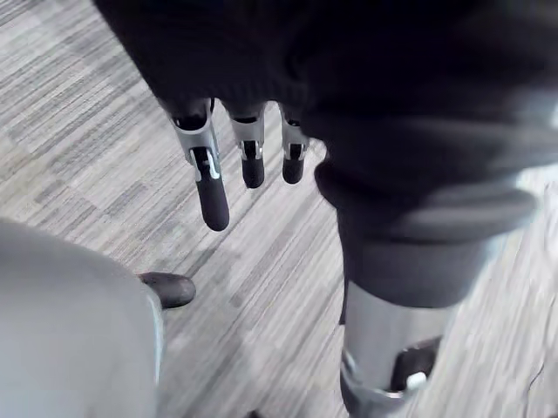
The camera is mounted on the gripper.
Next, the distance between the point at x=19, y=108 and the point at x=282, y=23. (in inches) 26.8 in.
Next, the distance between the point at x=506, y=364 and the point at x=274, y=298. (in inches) 41.7 in.
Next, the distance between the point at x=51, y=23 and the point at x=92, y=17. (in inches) 3.1 in.
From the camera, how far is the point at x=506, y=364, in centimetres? 105.5 cm.
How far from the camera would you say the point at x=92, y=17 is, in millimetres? 562 mm.
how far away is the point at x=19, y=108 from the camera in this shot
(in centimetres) 49.5 cm.
